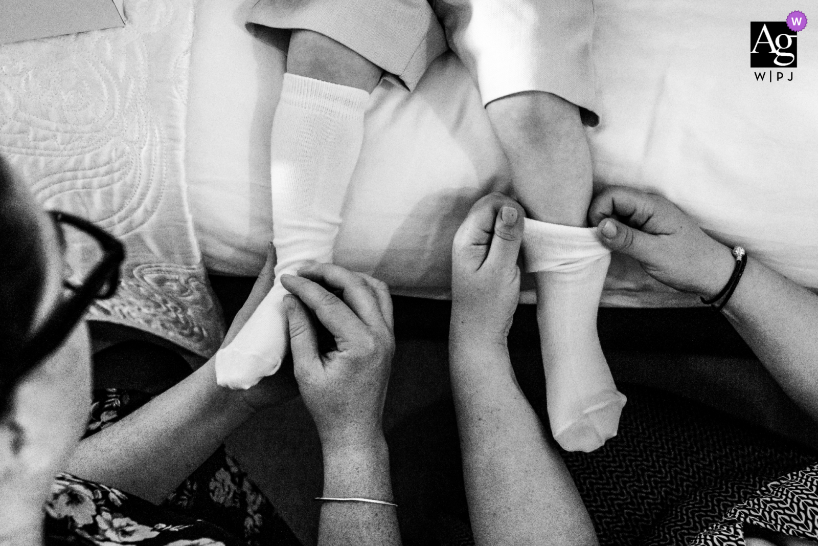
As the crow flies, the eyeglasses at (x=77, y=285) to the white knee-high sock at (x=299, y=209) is 5.8 in.
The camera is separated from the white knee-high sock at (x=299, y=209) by 21.1 in.
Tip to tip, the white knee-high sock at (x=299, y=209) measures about 8.2 in.
